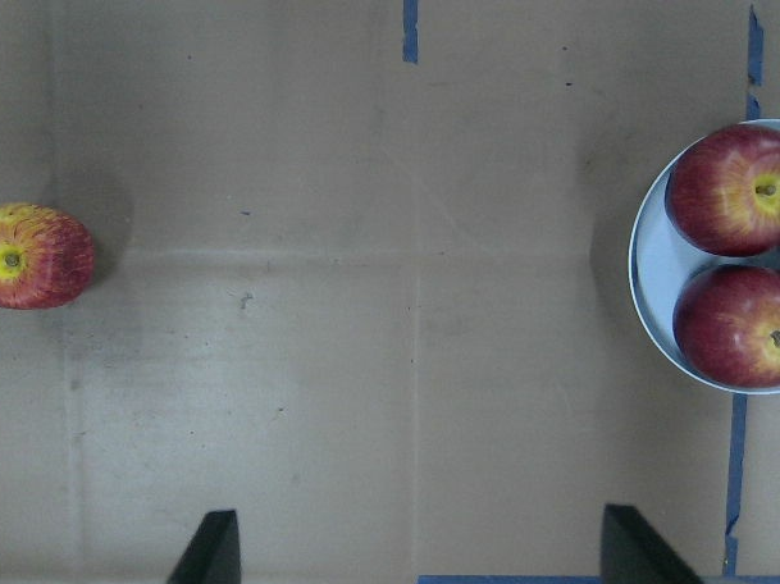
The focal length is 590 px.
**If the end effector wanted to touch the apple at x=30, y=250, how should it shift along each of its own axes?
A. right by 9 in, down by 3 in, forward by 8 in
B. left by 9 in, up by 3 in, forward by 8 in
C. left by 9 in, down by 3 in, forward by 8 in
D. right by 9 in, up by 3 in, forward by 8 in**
B. left by 9 in, up by 3 in, forward by 8 in

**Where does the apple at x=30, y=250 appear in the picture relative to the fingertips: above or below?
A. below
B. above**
B. above

